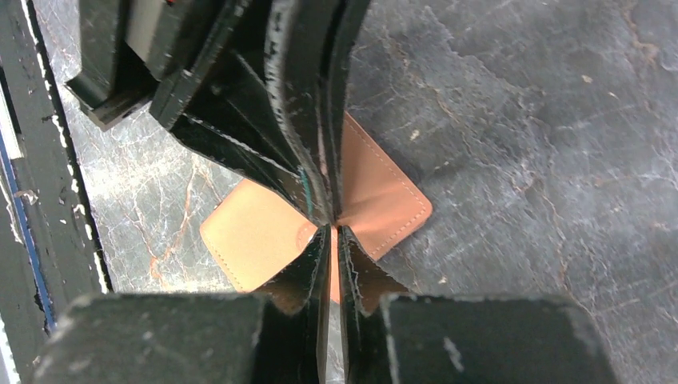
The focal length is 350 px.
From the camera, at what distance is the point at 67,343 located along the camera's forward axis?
3.1cm

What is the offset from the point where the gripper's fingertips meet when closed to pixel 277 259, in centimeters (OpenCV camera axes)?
(-2.9, 1.7, 2.7)

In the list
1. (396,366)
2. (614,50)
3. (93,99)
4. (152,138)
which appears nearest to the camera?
(396,366)

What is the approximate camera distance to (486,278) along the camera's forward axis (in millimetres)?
163

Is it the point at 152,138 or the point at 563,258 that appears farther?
the point at 152,138

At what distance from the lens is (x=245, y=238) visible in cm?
18.4

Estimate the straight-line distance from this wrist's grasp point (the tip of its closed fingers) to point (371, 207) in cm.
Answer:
2.4

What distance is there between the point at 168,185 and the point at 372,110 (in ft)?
0.447

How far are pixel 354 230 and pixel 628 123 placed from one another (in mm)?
124

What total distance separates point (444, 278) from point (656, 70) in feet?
0.401

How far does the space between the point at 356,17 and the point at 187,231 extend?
0.169 m

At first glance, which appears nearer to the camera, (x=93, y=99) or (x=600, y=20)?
(x=93, y=99)

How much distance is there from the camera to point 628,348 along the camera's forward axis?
14.8cm

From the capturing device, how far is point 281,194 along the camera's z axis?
152mm

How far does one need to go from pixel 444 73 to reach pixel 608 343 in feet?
0.462

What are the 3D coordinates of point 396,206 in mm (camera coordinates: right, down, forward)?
(27, 6, 160)

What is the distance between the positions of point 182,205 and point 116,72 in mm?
131

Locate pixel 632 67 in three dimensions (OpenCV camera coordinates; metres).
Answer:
(0.121, -0.052, 0.141)

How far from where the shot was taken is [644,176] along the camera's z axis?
142mm

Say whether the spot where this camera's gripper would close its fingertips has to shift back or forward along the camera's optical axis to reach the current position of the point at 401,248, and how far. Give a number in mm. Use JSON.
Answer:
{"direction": "forward", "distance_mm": 25}

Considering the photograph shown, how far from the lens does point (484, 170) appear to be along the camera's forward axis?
0.526ft

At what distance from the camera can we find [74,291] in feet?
0.818

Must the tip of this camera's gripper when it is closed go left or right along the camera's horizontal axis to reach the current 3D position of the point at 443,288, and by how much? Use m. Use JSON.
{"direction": "right", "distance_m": 0.054}

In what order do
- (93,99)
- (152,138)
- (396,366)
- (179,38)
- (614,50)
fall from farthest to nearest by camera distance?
(152,138)
(614,50)
(93,99)
(179,38)
(396,366)

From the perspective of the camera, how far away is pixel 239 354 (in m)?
0.030

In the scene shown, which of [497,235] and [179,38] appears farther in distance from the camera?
[497,235]

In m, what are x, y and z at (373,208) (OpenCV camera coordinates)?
(0.017, 0.007, 0.163)
